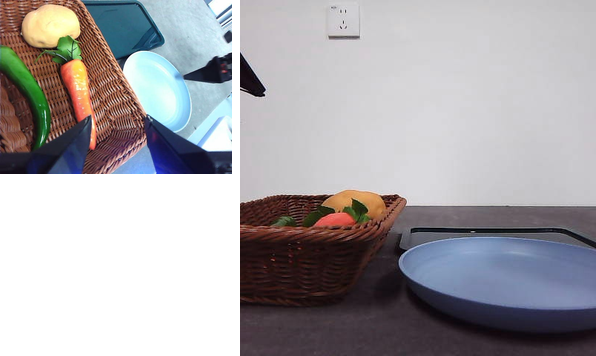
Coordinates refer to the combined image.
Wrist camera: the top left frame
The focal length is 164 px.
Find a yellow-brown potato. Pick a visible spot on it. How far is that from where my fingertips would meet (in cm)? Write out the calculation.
Where the fingertips would meet: at (118, 120), depth ≈ 13.3 cm
Yellow-brown potato: at (51, 24), depth ≈ 24.9 cm
Forward = object depth - fingertip depth = 24.9 - 13.3 = 11.6 cm
Right of the fingertips ≈ -10.1 cm
Down from the fingertips ≈ -12.1 cm
Straight-line distance = √(forward² + right² + down²) = √(11.6² + (-10.1)² + (-12.1)²) = 19.6 cm
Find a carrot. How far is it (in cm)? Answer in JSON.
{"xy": [78, 95], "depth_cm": 25.2}
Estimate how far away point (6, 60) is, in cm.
22.2
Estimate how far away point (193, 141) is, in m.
0.405
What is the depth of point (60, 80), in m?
0.281
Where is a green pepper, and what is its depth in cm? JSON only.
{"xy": [27, 89], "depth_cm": 22.2}
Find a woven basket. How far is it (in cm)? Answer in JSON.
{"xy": [116, 109], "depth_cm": 29.2}
